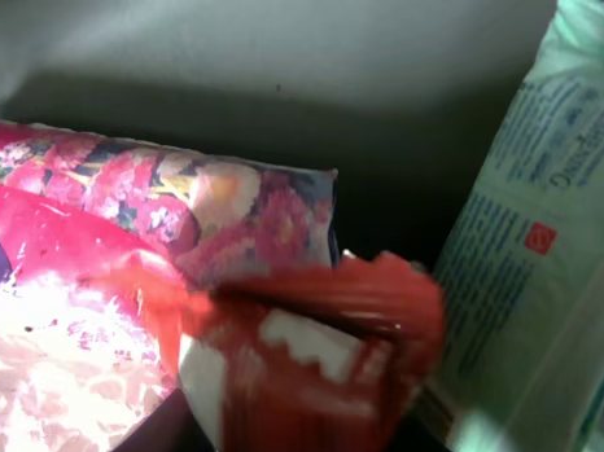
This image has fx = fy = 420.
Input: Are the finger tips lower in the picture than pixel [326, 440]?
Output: no
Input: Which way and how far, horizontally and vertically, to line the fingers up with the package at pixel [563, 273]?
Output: right by 56 mm, then up by 30 mm
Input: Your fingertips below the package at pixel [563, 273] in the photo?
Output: yes
